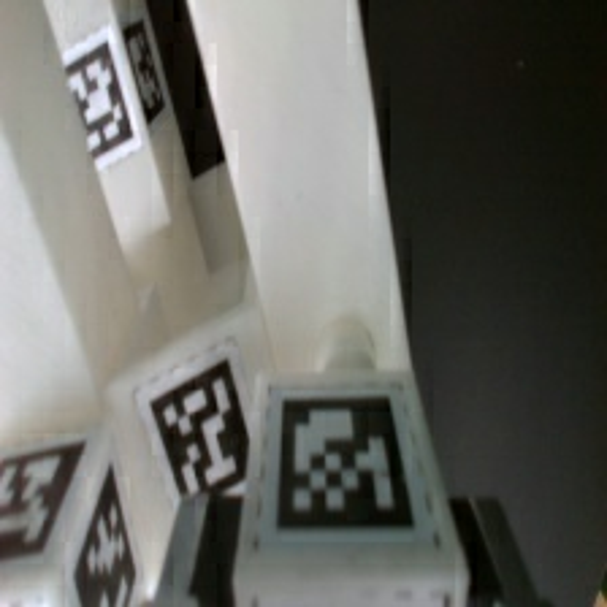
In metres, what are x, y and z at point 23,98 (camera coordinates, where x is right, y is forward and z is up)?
(-0.062, 0.094, 0.025)

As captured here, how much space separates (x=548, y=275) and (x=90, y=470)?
201mm

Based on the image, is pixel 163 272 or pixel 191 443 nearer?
pixel 191 443

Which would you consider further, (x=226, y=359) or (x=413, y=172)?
(x=413, y=172)

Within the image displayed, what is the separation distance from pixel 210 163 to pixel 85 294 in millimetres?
94

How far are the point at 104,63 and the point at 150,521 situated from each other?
9.4 centimetres

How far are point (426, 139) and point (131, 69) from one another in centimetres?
12.2

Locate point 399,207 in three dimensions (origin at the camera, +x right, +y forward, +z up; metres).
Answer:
(0.042, 0.197, 0.024)

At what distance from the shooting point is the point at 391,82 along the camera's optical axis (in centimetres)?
18.4

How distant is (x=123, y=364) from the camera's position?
0.109 metres

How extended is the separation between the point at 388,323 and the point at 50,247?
7.5cm

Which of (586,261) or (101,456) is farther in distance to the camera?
(586,261)

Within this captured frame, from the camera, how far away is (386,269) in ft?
0.311

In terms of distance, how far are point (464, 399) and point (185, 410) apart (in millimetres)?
164

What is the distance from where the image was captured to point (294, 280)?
0.312 feet

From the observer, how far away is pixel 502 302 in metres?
0.210

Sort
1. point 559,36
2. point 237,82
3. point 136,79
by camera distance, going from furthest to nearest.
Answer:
point 559,36 > point 136,79 > point 237,82

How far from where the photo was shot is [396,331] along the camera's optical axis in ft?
0.324

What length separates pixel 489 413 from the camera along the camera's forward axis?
22.5 cm

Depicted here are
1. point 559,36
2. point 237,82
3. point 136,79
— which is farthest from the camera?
point 559,36

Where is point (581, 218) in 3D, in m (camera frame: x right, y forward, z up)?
(0.128, 0.201, 0.021)

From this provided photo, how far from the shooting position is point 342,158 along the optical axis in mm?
89

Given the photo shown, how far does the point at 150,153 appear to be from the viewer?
15.7cm
